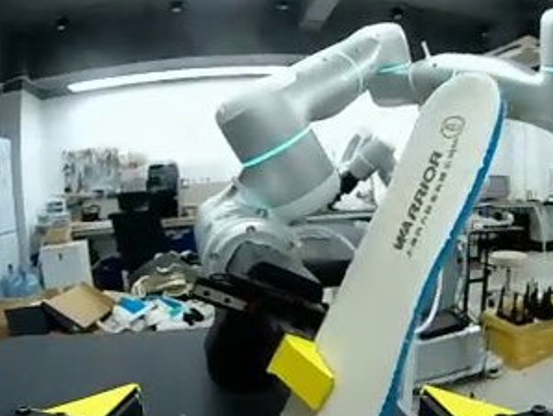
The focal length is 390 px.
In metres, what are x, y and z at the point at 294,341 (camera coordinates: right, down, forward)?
(0.010, 0.074, 0.208)

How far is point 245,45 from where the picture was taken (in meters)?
4.558

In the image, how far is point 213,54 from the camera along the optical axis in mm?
4513

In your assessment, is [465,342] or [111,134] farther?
[111,134]

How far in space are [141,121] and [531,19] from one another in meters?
5.260

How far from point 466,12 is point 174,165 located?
170.30 inches

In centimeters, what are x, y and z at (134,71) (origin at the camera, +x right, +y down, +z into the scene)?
(-175.0, -173.5, 443.6)

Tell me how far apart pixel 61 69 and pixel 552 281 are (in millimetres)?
6186

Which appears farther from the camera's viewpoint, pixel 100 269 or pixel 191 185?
pixel 191 185

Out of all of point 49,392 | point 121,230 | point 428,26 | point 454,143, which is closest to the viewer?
point 454,143

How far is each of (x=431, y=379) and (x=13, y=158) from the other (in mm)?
4834

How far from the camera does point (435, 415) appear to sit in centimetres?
8.7

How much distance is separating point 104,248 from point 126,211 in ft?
4.672

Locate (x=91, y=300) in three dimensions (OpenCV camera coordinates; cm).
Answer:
(-78.8, 37.4, 149.5)

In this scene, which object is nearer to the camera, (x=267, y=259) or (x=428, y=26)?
(x=267, y=259)

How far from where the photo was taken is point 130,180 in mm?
4764

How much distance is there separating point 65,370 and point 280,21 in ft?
15.784

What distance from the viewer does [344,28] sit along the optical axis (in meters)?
4.662

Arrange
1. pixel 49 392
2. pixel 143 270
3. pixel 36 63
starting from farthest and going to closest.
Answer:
pixel 36 63 → pixel 143 270 → pixel 49 392

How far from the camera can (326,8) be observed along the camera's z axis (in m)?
3.933

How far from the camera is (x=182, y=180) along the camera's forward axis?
4816mm

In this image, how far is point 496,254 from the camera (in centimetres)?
286.4

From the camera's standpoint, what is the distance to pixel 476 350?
1666mm
